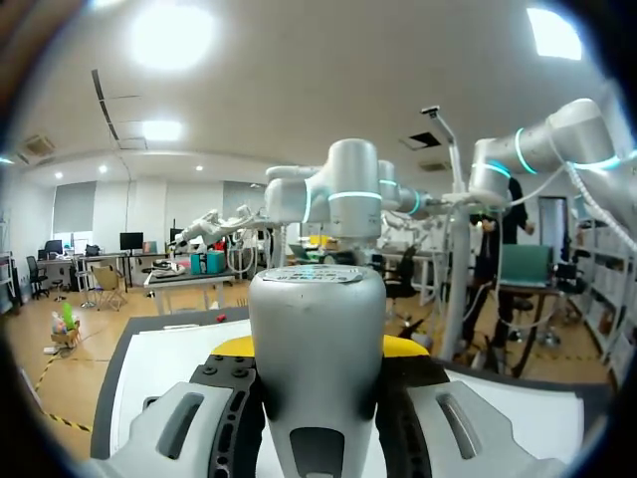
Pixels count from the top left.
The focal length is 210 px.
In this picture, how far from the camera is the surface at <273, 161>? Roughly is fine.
162 inches

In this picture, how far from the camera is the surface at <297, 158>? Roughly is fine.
159 inches

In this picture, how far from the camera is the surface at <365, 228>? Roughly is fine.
14 inches

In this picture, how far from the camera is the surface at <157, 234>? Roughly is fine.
144 inches

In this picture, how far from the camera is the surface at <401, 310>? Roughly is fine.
105 inches

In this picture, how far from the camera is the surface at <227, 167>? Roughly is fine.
155 inches

